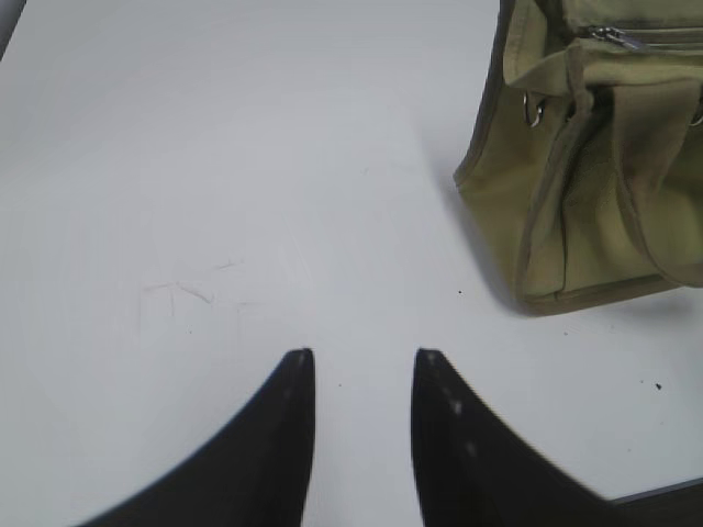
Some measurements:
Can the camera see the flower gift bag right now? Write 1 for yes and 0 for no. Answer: 0
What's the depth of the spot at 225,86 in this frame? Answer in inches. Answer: approx. 25.0 inches
